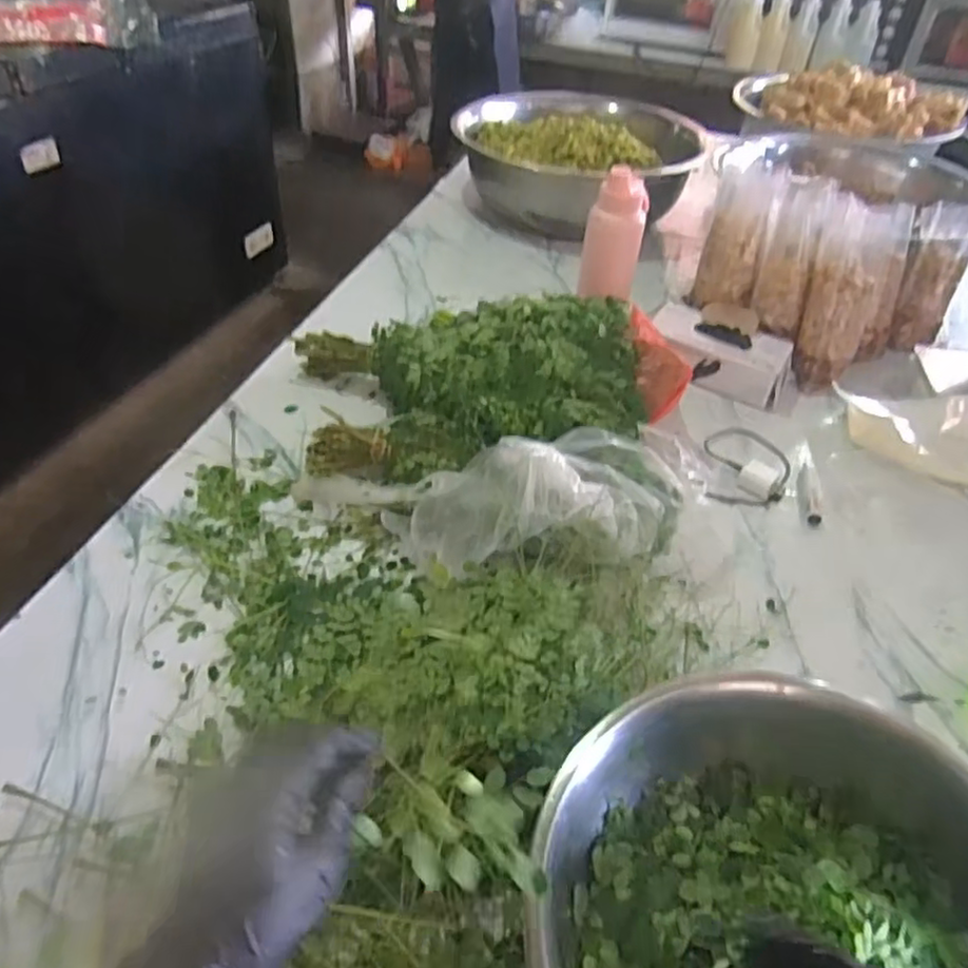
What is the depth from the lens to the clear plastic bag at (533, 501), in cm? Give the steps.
Opposite edges: (382, 515), (682, 491)
Actual size across the view ~ 34.5 cm
Apparent size = sqrt((682 - 382)**2 + (515 - 491)**2) = 301 px
Focal length ~ 710 px
Depth = focal length * actual size / apparent size = 710 * 34.5 / 301 = 81.4 cm
